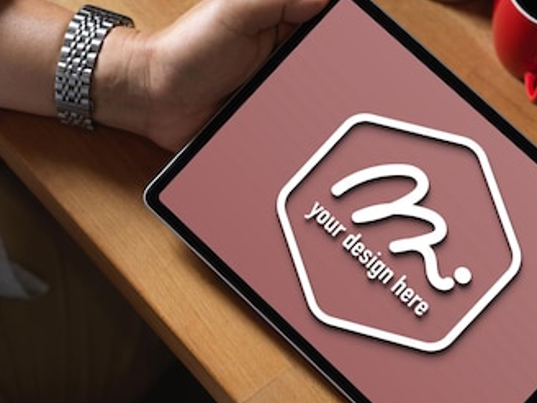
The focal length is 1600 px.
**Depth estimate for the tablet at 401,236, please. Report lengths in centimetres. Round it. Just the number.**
97

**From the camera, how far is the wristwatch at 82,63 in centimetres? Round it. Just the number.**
101

